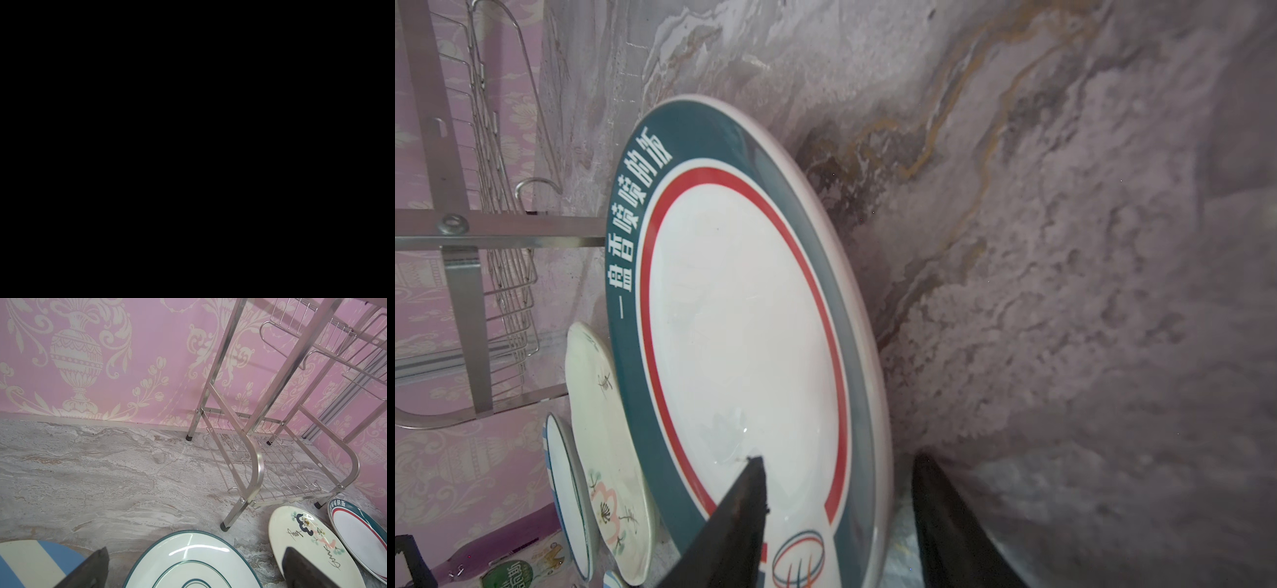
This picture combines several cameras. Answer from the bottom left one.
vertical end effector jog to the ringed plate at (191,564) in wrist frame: down by 7 inches
